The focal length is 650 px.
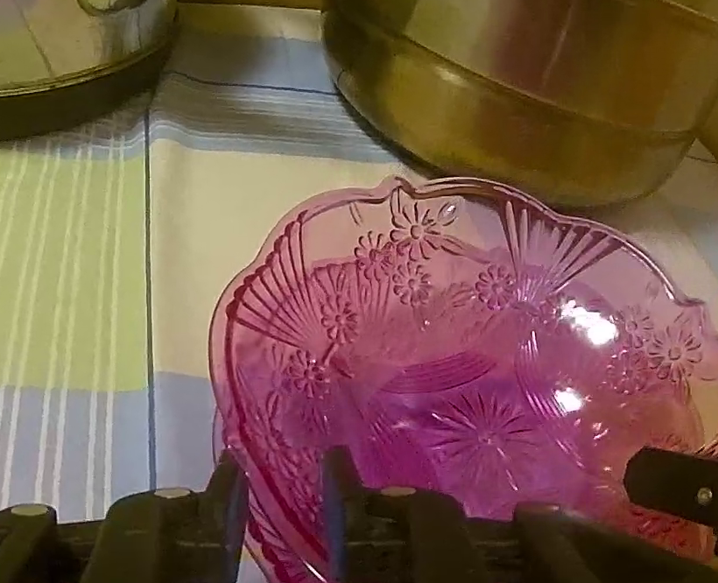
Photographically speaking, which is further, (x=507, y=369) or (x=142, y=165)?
(x=142, y=165)

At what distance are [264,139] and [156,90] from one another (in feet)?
0.26

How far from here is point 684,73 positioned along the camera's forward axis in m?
0.30

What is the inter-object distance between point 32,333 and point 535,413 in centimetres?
19.9

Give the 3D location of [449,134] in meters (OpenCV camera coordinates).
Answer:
(0.048, -0.082, 0.332)

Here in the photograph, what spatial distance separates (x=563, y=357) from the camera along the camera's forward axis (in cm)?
24.5

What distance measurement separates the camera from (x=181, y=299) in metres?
0.27

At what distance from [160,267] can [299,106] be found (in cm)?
16.2

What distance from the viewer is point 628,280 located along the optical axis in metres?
0.25

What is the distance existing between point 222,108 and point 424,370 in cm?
22.0

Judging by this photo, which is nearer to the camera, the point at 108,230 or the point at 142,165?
the point at 108,230

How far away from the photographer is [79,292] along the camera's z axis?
257mm

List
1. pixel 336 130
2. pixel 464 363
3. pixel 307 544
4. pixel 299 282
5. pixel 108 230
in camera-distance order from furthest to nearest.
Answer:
pixel 336 130
pixel 108 230
pixel 464 363
pixel 299 282
pixel 307 544

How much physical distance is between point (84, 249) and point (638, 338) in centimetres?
23.8

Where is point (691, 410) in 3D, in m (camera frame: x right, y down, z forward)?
(0.124, 0.043, 0.216)

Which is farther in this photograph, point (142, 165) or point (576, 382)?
point (142, 165)

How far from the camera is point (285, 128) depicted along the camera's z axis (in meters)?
0.37

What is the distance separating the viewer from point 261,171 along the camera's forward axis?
1.111 ft

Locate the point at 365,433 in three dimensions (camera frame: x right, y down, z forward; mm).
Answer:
(3, 47, 213)

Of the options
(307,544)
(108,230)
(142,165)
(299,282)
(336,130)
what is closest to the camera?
(307,544)

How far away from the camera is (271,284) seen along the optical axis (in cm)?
20.8

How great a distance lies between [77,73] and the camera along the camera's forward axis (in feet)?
1.00

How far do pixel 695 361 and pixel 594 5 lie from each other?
6.44 inches
